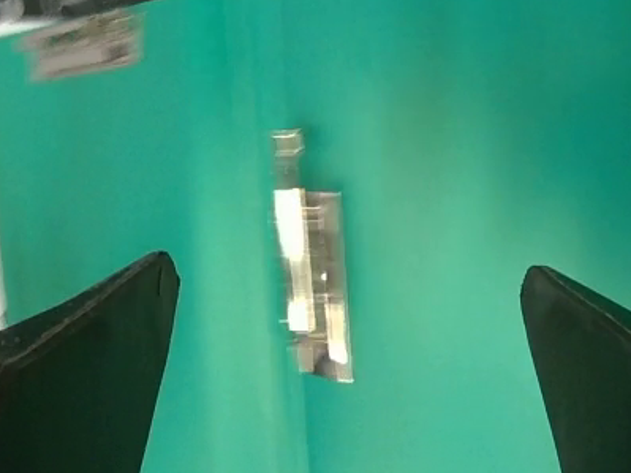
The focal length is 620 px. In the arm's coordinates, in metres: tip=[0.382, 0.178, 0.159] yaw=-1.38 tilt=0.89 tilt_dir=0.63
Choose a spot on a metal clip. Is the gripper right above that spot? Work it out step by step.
Metal clip: at (309, 234)
Where the gripper would land: (496, 213)
Gap right in the picture ≈ -0.097 m
Gap up in the picture ≈ -0.016 m
Picture right, in the arm's axes = (cos(yaw), sin(yaw)) = (cos(-1.38), sin(-1.38)) = (0.190, -0.982)
Picture up, in the arm's axes = (-sin(yaw), cos(yaw)) = (0.982, 0.190)
Move = gap right · picture right + gap up · picture up = -0.097 · (0.190, -0.982) + (-0.016) · (0.982, 0.190) = (-0.034, 0.092) m
Target = tip + move = (0.382, 0.178) + (-0.034, 0.092) = (0.348, 0.270) m
Length of the move = √((-0.034)² + 0.092²) = 0.098 m
Lined up (within 0.02 m)? 0.098 ≥ 0.02, so no
